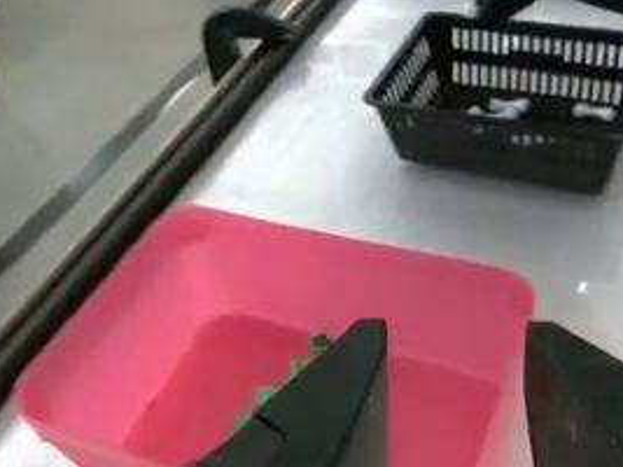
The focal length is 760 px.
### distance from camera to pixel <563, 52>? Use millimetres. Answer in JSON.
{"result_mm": 472}

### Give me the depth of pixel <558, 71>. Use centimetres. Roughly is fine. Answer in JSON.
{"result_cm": 48}

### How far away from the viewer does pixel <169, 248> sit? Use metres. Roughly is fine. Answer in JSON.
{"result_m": 0.38}

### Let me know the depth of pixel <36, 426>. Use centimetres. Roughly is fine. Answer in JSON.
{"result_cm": 30}

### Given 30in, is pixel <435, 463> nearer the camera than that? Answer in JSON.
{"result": true}

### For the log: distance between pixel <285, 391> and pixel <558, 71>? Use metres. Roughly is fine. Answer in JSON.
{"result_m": 0.45}

